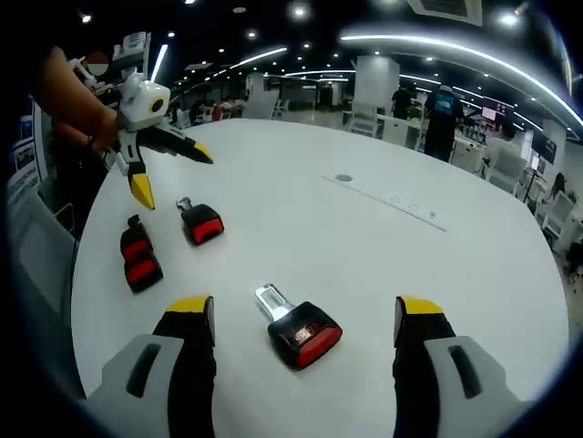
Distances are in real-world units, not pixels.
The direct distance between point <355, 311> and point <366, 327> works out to two centimetres.
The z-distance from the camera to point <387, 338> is fourteen centimetres.
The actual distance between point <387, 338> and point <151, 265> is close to twenty-seven centimetres.
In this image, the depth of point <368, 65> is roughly three hundred forty centimetres.
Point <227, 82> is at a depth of four hundred eighty centimetres.
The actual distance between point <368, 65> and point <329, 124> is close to one hundred ninety-five centimetres.
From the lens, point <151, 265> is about seventeen centimetres away.
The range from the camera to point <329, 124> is four hundred thirty-one centimetres.
